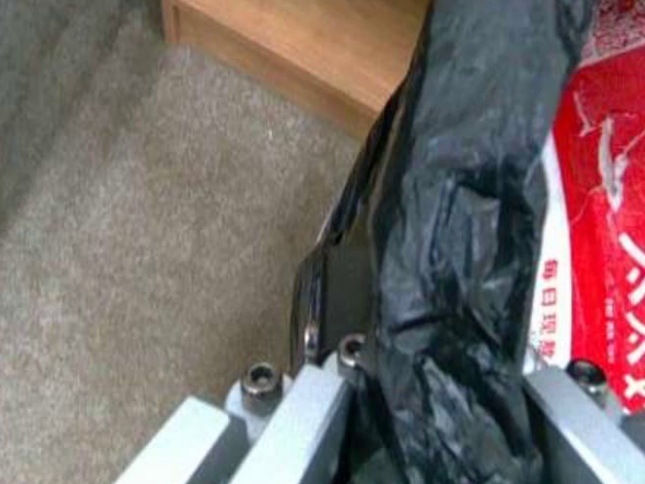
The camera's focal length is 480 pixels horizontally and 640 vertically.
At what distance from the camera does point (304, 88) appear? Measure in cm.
Seen from the camera, point (304, 88) lies at a depth of 56 cm.

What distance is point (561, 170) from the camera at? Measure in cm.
Looking through the camera, point (561, 170) is about 18 cm away.

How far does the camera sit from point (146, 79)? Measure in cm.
In camera coordinates, point (146, 79) has a depth of 55 cm.

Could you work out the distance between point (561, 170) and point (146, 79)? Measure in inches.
Straight-line distance, point (561, 170) to point (146, 79): 19 in.

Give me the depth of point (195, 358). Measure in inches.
The z-distance from the camera to point (195, 358) is 19 in.

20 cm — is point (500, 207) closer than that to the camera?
Yes

